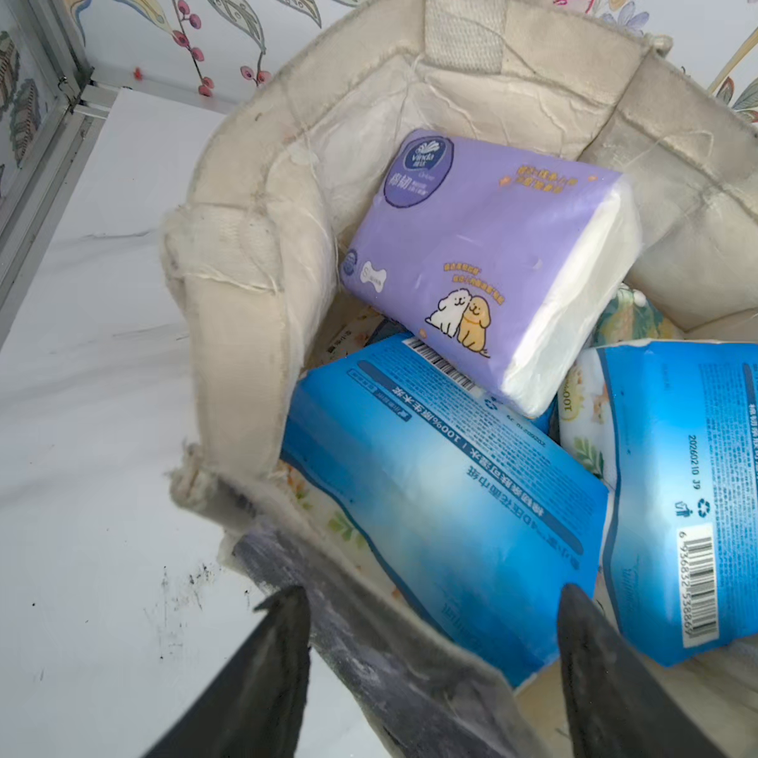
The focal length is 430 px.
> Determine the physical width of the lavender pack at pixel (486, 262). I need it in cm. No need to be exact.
about 12 cm
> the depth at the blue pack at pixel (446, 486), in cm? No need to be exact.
about 15 cm
